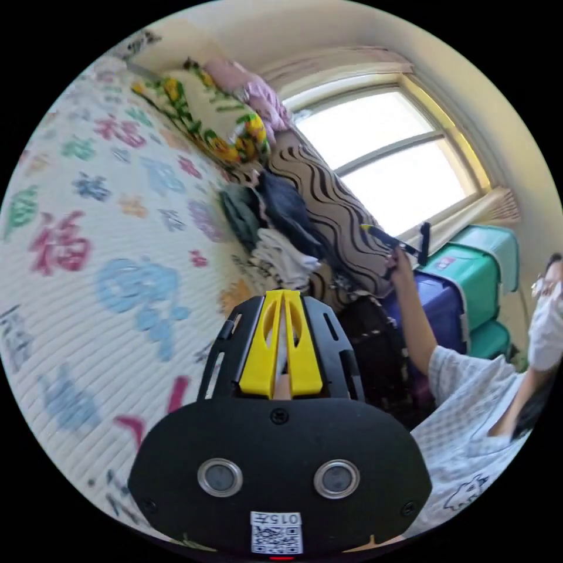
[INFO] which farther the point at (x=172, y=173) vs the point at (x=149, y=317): point at (x=172, y=173)
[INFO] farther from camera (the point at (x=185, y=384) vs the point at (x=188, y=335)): point at (x=188, y=335)
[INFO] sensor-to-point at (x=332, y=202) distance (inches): 28.5
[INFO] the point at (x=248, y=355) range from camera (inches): 2.9
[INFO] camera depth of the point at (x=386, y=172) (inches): 37.7
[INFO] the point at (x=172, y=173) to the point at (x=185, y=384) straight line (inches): 19.9
